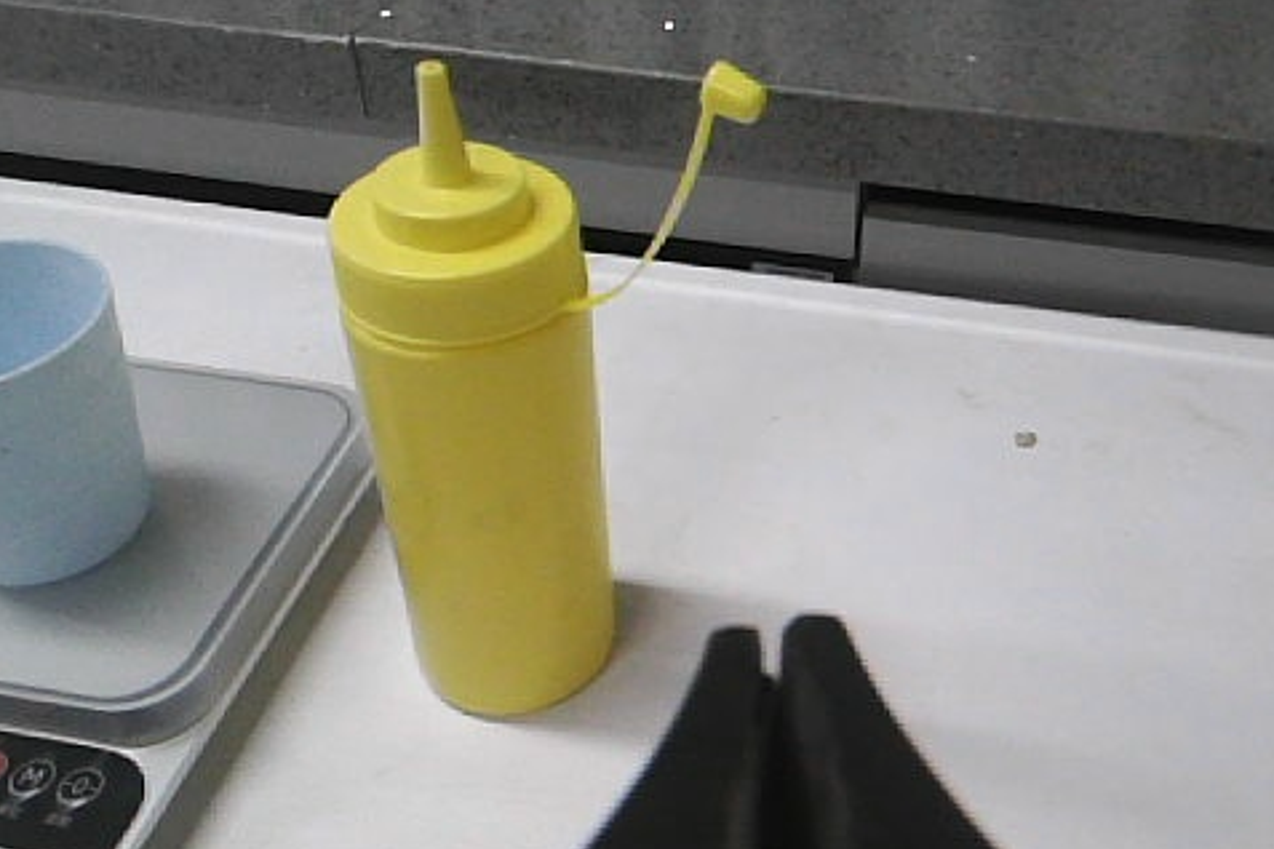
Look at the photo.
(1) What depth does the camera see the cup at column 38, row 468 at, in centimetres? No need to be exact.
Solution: 36 centimetres
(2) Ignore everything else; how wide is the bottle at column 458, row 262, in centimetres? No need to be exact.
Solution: 6 centimetres
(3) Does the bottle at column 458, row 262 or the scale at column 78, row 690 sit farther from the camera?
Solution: The scale
